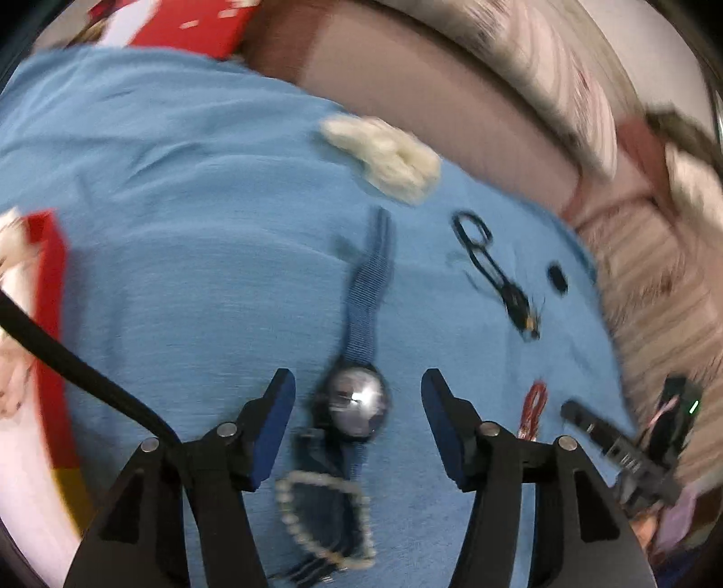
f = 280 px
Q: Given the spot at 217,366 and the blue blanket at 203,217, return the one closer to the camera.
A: spot at 217,366
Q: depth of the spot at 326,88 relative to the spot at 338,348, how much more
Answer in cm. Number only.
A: 16.2
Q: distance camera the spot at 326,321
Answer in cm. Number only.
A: 14.6
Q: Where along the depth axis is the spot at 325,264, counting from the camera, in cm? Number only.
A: 16.1
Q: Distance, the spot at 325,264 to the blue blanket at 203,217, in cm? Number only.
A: 7.8
